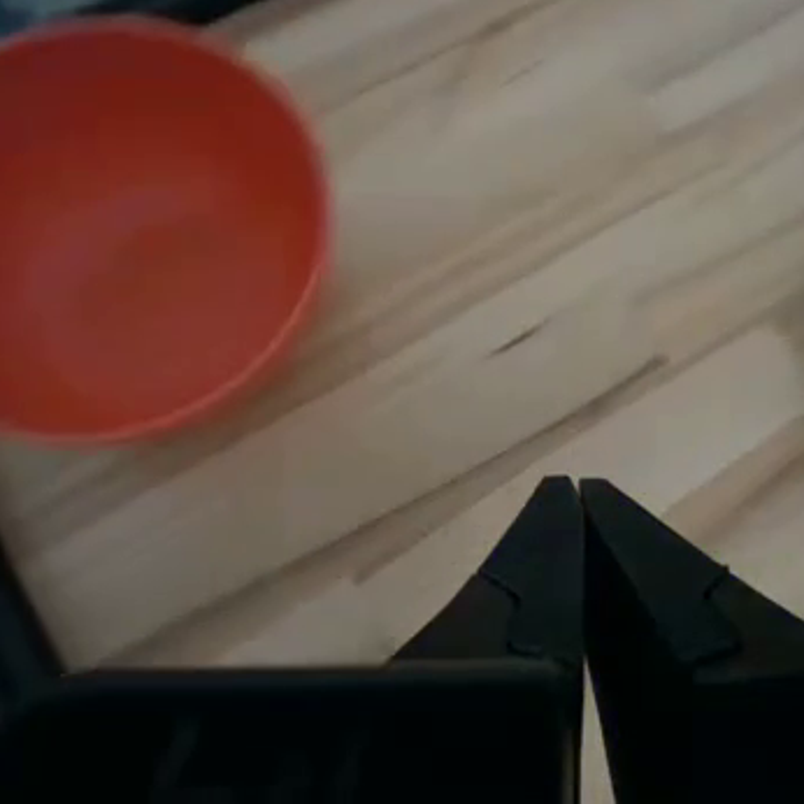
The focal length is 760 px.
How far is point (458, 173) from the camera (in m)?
0.342
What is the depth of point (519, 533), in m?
0.084
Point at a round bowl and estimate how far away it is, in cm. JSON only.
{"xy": [84, 226], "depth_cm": 31.7}
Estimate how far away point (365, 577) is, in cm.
29.4
